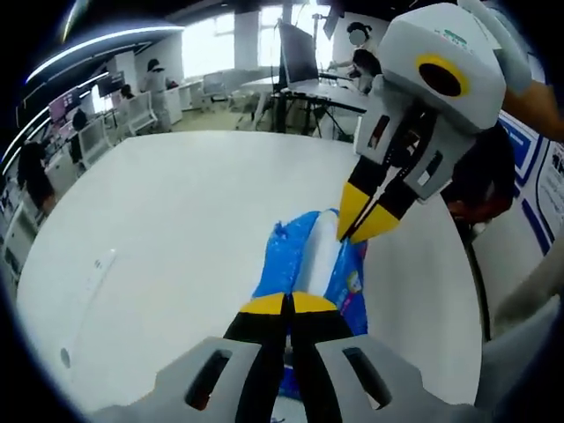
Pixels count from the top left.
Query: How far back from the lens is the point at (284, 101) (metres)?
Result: 0.576
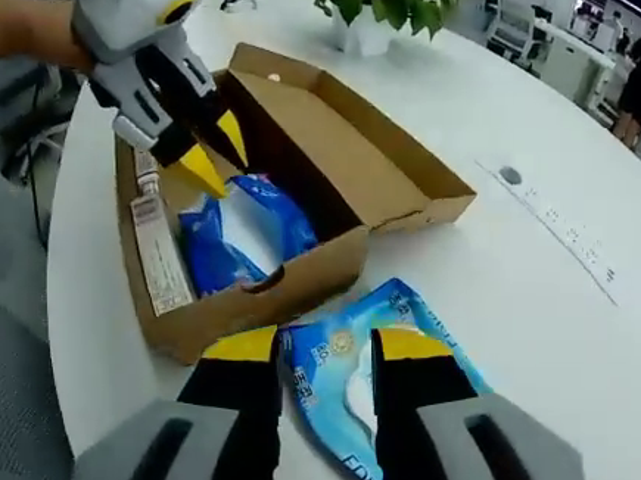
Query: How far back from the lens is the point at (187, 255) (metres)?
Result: 0.238
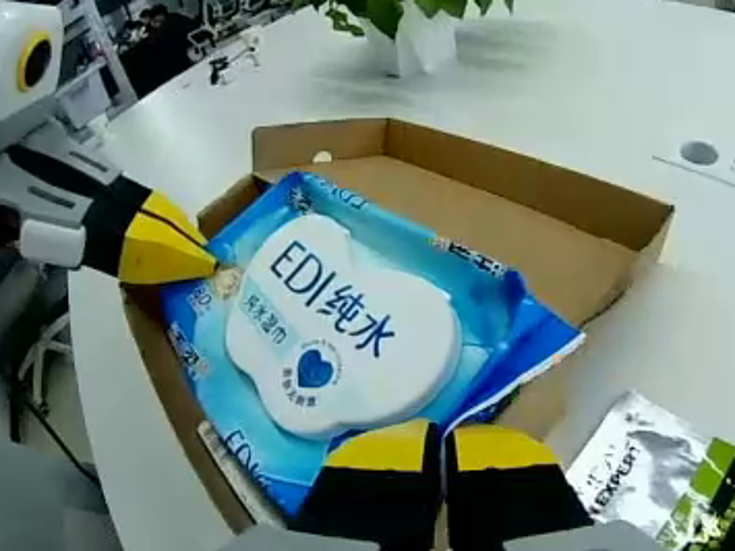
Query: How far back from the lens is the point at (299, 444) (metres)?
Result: 0.144
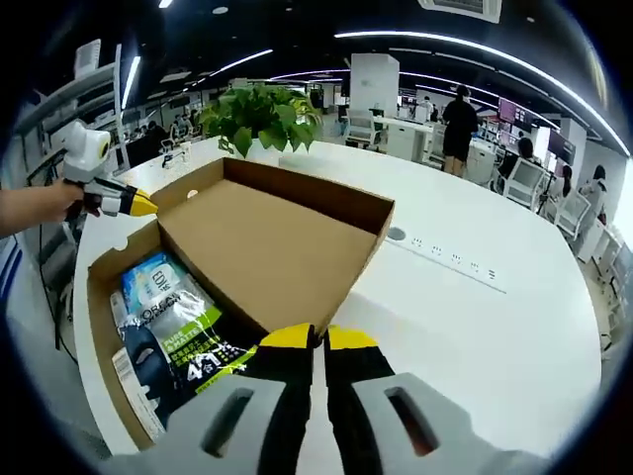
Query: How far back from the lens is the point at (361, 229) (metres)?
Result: 0.226
